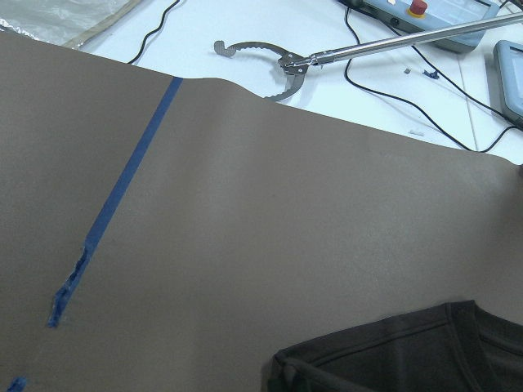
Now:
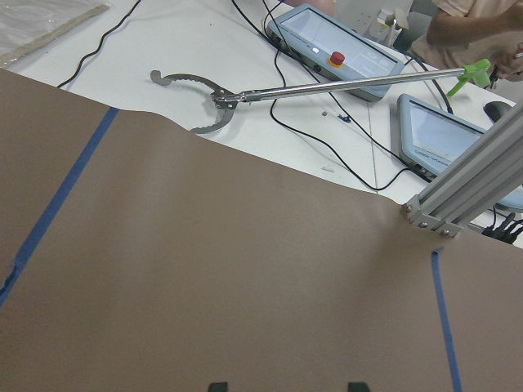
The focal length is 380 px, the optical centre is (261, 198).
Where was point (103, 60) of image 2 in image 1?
[166, 36]
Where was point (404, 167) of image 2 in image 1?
[509, 124]
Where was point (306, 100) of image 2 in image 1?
[385, 58]
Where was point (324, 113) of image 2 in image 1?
[406, 71]
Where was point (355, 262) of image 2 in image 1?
[466, 236]
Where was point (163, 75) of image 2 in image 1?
[226, 45]
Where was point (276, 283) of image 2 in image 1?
[372, 263]
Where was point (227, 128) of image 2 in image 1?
[298, 95]
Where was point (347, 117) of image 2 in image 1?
[435, 72]
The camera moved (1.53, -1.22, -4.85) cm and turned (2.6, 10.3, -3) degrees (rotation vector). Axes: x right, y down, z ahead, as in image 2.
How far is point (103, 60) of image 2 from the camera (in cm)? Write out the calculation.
Same point in image 1: (166, 36)
Lens distortion: small
Without the rotation = (166, 36) rotated by (-2.6, -10.3, 3) degrees = (101, 40)
Parallax in y = 40 - 60 = -20 px
Pixels from centre = 40 - 198 = -158 px
Depth = (focal length * move down - pixels from centre * move ahead) / parallax = (380 * (-1.22) - (-158) * (-4.85)) / (-20) = (-463.6 - 766.3) / (-20) = -1229.9 / (-20) = 61.5 cm
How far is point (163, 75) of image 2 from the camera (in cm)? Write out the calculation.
Same point in image 1: (226, 45)
Lens distortion: small
Without the rotation = (226, 45) rotated by (-2.6, -10.3, 3) degrees = (164, 57)
Parallax in y = 57 - 75 = -18 px
Pixels from centre = 57 - 198 = -141 px
Depth = (focal length * move down - pixels from centre * move ahead) / parallax = (380 * (-1.22) - (-141) * (-4.85)) / (-18) = (-463.6 - 683.85) / (-18) = -1147.45 / (-18) = 63.7 cm
